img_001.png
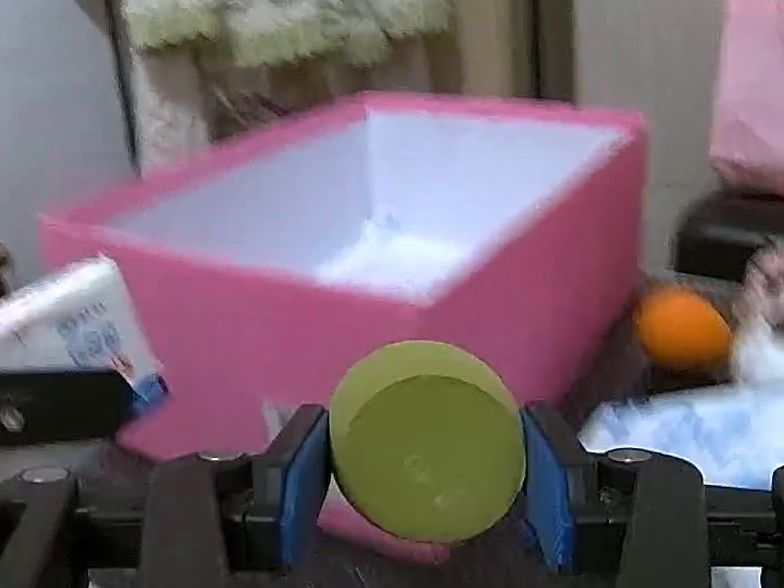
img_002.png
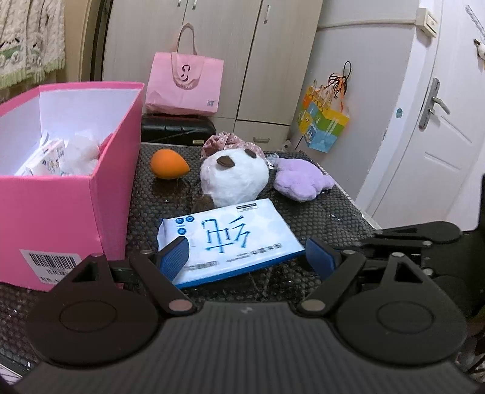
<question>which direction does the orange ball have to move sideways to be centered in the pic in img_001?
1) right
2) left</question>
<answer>2</answer>
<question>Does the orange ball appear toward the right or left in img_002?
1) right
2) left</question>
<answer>2</answer>
